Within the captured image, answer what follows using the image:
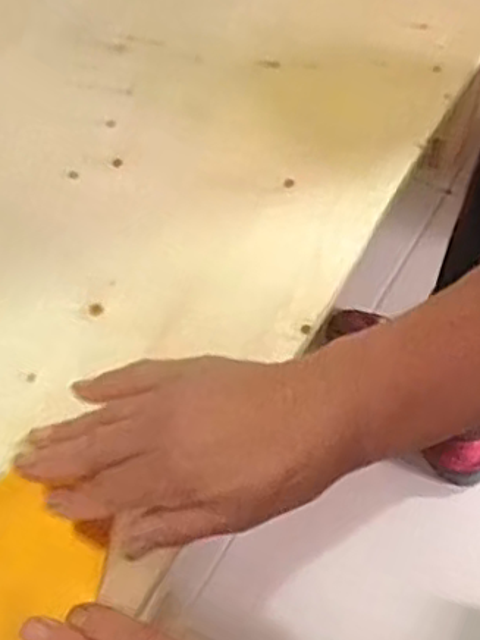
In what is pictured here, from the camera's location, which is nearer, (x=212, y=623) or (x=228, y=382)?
(x=228, y=382)

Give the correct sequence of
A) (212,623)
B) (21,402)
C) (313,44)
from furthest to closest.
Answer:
1. (212,623)
2. (313,44)
3. (21,402)

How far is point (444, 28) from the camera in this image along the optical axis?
1.955 ft

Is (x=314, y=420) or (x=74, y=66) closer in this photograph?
(x=314, y=420)

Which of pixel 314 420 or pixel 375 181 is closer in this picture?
pixel 314 420

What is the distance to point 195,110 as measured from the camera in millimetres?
566

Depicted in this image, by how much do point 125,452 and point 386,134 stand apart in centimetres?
29.2

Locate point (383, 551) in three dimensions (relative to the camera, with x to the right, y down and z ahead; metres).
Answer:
(0.139, 0.224, 0.784)

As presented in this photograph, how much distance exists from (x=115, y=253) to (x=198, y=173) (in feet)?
0.247

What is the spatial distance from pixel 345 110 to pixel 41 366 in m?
0.261

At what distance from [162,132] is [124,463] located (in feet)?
0.857

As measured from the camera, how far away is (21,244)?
0.528m

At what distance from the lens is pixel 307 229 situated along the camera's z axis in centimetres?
51.2

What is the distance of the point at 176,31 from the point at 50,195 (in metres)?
0.157

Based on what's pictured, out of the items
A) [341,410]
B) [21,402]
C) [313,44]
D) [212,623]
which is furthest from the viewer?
[212,623]

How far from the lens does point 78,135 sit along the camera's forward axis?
1.866 ft

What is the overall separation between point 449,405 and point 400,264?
71.3 centimetres

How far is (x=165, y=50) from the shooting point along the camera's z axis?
1.979ft

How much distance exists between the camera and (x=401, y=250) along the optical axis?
103.8cm

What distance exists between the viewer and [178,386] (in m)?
0.387

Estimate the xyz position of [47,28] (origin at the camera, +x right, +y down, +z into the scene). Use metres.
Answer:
(-0.134, -0.204, 0.628)

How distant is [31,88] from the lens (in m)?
0.596

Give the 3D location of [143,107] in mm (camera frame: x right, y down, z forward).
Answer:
(-62, -137, 572)
